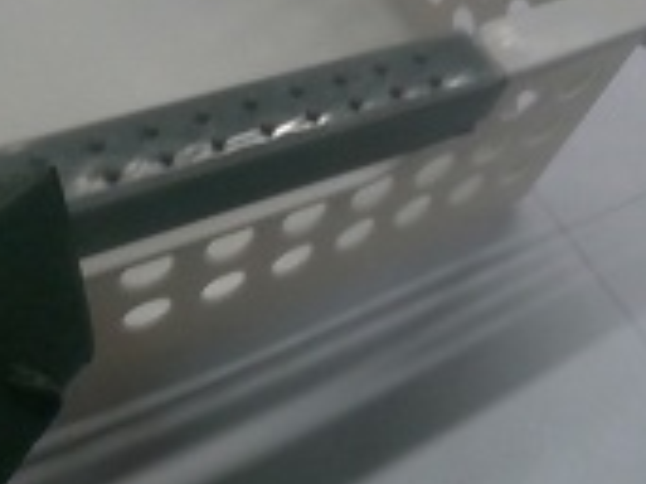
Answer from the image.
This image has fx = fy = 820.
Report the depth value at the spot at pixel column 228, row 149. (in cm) 9.7 cm
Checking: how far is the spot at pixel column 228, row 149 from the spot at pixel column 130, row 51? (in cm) 12.9 cm
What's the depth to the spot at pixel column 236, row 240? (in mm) 145 mm
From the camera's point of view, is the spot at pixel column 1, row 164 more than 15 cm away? no
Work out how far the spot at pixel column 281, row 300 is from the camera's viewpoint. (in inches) 7.0 in
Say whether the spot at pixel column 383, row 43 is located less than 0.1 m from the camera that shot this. no
